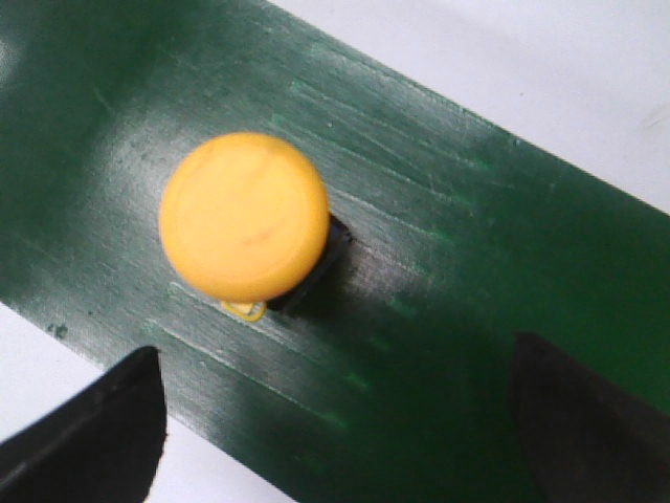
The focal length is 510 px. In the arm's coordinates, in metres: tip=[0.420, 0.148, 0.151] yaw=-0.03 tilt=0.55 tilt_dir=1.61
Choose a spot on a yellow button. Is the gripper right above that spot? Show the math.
Yellow button: at (245, 220)
Spot straight below the gripper: (351, 365)
Gap right in the image ≈ -0.019 m
Gap up in the image ≈ 0.034 m
Image right, in the arm's axes = (cos(yaw), sin(yaw)) = (cos(-0.03), sin(-0.03)) = (1.000, -0.030)
Image up, in the arm's axes = (-sin(yaw), cos(yaw)) = (0.030, 1.000)
Move = gap right · image right + gap up · image up = -0.019 · (1.000, -0.030) + 0.034 · (0.030, 1.000) = (-0.018, 0.035) m
Target = tip + move = (0.420, 0.148) + (-0.018, 0.035) = (0.402, 0.183) m
Length of the move = √((-0.018)² + 0.035²) = 0.039 m
Lined up (within 0.02 m)? 0.039 ≥ 0.02, so no
